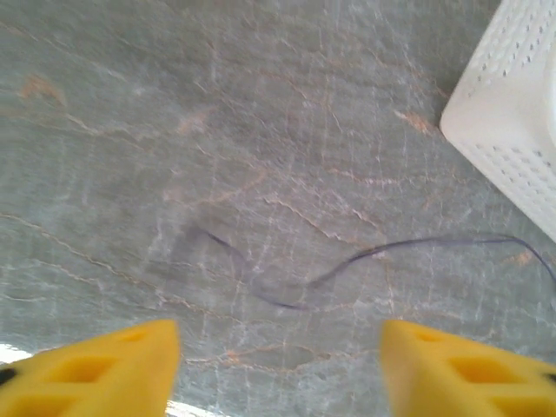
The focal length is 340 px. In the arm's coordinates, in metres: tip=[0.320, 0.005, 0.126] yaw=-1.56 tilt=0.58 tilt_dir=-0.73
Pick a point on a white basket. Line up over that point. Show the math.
White basket: at (499, 119)
Where the gripper would land: (200, 263)
Gap right in the image ≈ 0.157 m
Gap up in the image ≈ 0.080 m
Image right, in the arm's axes = (cos(yaw), sin(yaw)) = (cos(-1.56), sin(-1.56)) = (0.011, -1.000)
Image up, in the arm's axes = (-sin(yaw), cos(yaw)) = (1.000, 0.011)
Move = gap right * image right + gap up * image up = 0.157 * (0.011, -1.000) + 0.080 * (1.000, 0.011) = (0.082, -0.156) m
Target = tip + move = (0.320, 0.005) + (0.082, -0.156) = (0.402, -0.151) m
Length of the move = sqrt(0.082^2 + (-0.156)^2) = 0.176 m
Lined up already (within 0.02 m)? 0.176 >= 0.02, so no
